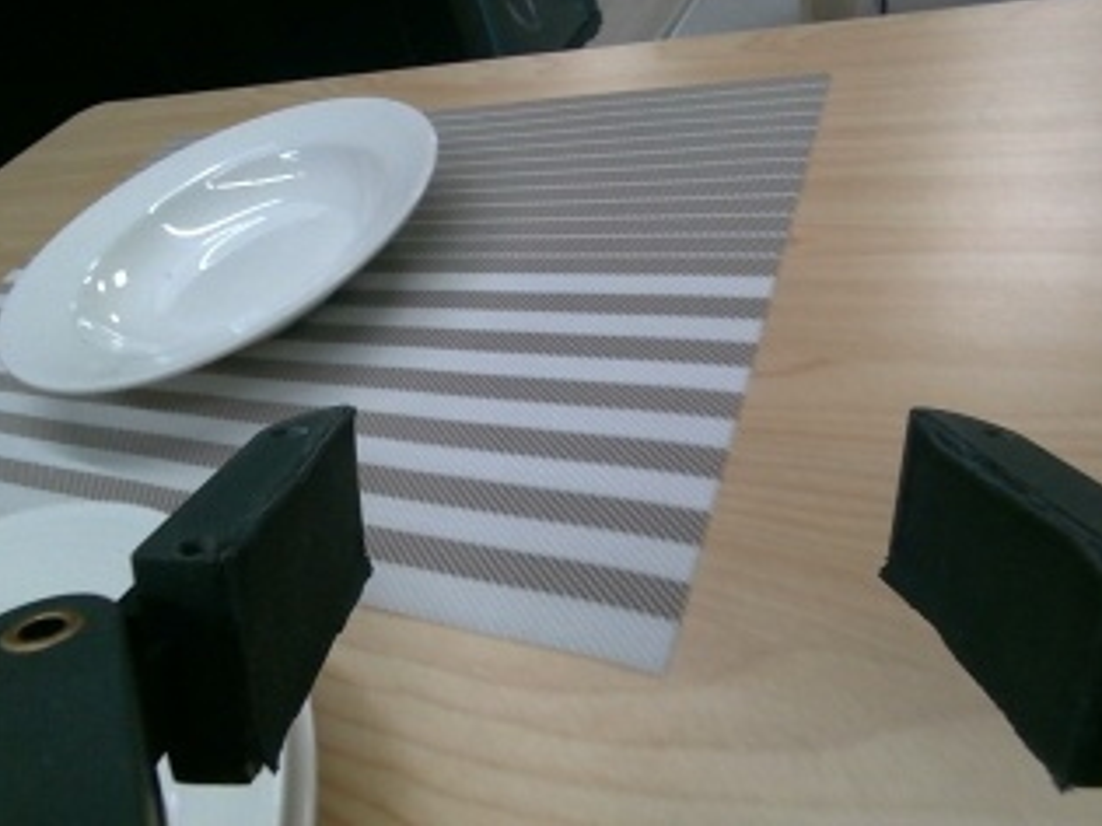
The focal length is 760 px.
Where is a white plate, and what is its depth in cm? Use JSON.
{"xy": [218, 243], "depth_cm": 39.1}
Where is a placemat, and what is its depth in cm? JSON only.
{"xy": [533, 344], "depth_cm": 28.3}
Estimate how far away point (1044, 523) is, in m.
0.069
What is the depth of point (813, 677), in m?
0.177
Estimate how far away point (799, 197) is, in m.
0.299
